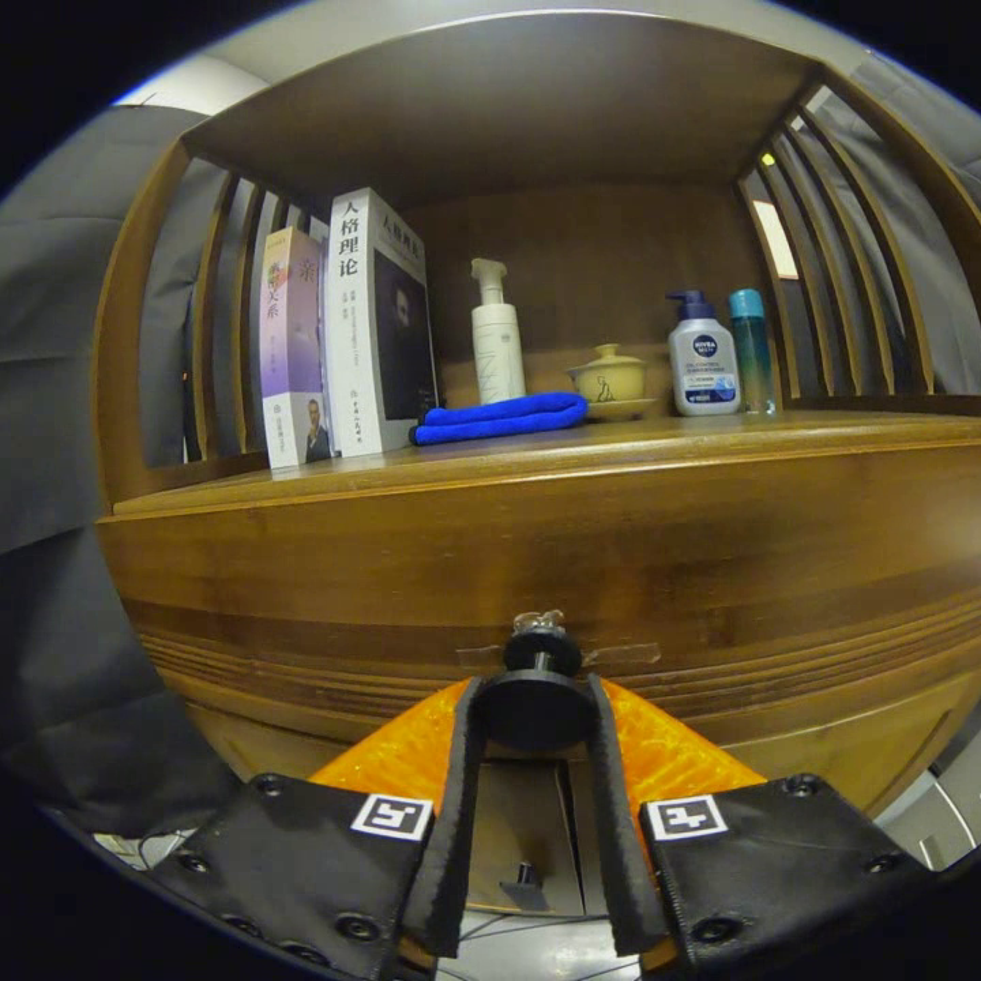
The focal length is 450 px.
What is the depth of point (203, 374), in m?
0.259
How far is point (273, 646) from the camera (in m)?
0.172
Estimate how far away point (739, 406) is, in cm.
38.7
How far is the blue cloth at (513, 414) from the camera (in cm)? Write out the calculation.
True size ≈ 13.5 cm
Opposite edges: (415, 427), (586, 406)
Apparent size = √((586 − 415)² + (427 − 406)²) = 172 px
Distance = focal length × true size ÷ apparent size = 450 × 13.5 ÷ 172 = 35.3 cm
